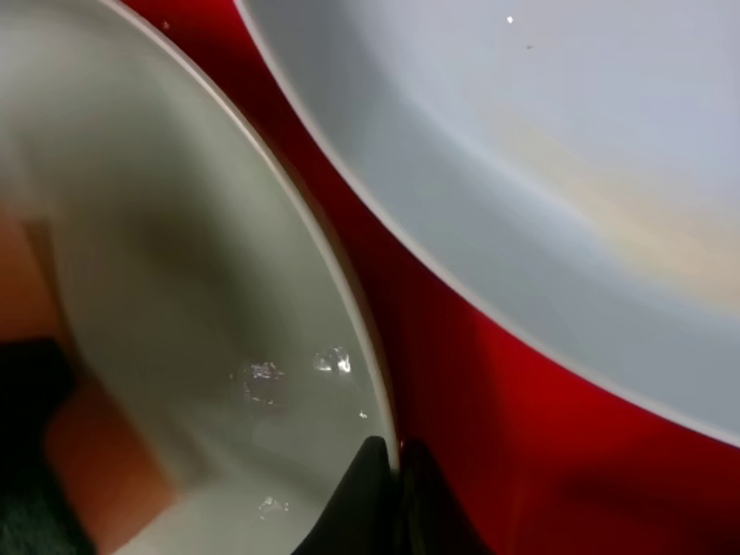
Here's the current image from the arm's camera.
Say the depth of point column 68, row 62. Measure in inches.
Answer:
Approx. 4.0 inches
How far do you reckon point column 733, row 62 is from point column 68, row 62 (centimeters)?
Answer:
Approx. 11.5 centimeters
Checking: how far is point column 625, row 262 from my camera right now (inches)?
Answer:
Approx. 2.9 inches
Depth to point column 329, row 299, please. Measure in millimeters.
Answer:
Approx. 94 millimeters
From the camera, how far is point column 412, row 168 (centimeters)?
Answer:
Approx. 7.9 centimeters
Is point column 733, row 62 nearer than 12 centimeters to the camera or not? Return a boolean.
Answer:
True
